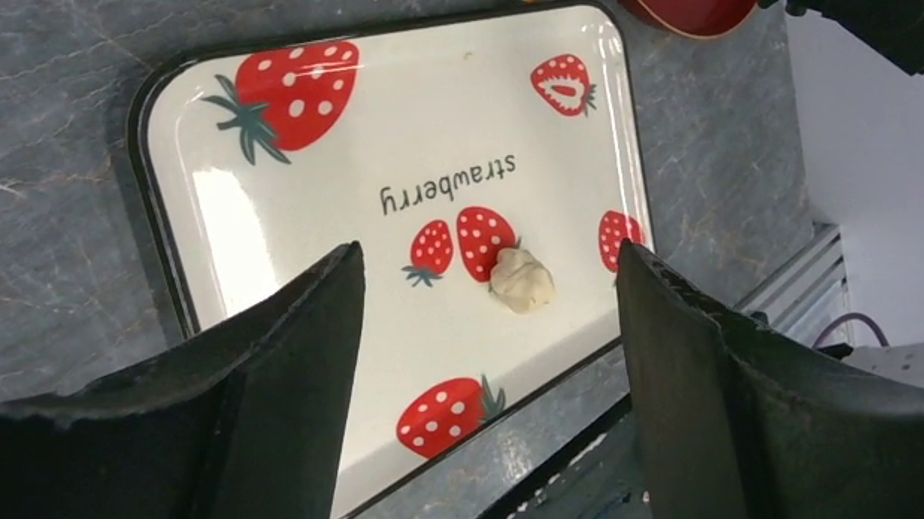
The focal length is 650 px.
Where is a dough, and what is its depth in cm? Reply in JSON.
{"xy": [523, 285], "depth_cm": 42.1}
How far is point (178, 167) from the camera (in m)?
0.309
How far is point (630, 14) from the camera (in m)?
0.535
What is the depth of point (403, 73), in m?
0.394
